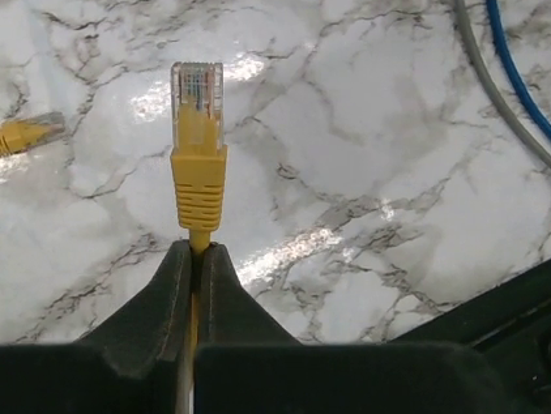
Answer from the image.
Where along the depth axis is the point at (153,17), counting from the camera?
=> 27.4 cm
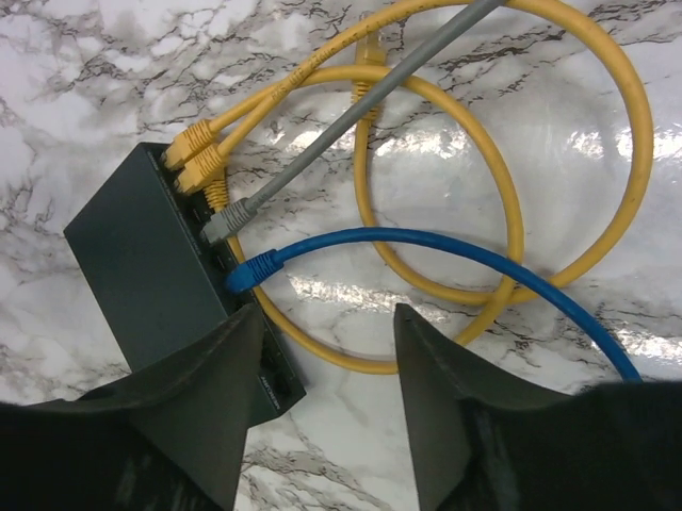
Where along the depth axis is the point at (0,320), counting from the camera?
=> 36.3 cm
